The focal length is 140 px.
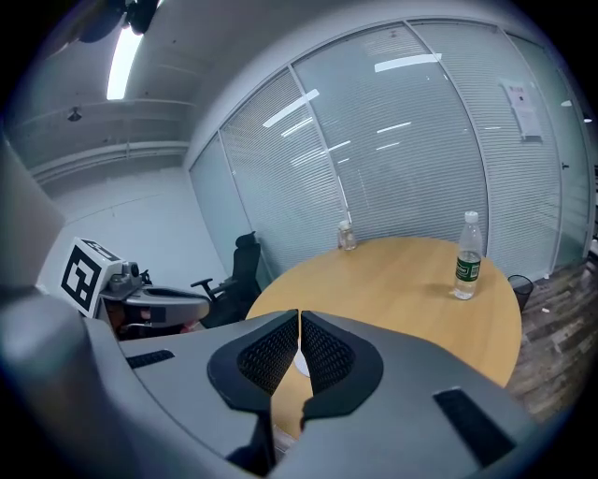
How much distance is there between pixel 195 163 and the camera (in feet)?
5.783

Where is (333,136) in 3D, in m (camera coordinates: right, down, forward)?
(0.241, -0.756, 0.873)

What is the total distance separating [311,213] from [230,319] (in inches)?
44.02

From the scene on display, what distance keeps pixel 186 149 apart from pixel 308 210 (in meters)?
2.442

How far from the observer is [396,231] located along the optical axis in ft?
2.894

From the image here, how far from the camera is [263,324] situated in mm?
80

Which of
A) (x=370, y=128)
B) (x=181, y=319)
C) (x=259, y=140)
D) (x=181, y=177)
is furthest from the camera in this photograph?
(x=181, y=177)

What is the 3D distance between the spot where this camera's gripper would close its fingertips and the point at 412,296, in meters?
0.415

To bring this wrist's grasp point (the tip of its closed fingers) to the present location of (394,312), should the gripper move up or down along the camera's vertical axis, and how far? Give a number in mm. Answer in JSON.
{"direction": "down", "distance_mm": 136}

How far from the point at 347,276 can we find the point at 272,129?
1315 millimetres

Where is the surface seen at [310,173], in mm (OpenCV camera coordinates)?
(85, -527, 1045)

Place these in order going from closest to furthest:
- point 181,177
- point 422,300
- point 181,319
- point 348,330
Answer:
point 348,330
point 181,319
point 422,300
point 181,177

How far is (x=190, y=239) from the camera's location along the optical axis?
188.6cm

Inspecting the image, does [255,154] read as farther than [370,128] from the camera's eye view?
Yes

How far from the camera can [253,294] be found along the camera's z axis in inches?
48.65

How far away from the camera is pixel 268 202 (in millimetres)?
1326

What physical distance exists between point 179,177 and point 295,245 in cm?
232.8

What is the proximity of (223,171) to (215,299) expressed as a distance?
1.484 metres

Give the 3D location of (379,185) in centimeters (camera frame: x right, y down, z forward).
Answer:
(54.2, -37.3, 84.9)

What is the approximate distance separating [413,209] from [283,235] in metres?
1.099

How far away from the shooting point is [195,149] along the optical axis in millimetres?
1652

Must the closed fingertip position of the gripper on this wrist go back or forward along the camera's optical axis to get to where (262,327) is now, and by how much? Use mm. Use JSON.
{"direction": "back", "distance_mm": 31}

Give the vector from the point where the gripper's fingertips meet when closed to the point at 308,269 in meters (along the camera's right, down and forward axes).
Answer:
(0.056, 0.106, 0.651)

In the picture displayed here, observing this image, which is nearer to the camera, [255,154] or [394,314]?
[394,314]

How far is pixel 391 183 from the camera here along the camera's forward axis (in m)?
0.810

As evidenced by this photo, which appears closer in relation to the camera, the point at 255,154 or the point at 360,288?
the point at 360,288

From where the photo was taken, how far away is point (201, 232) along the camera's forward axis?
6.652 ft
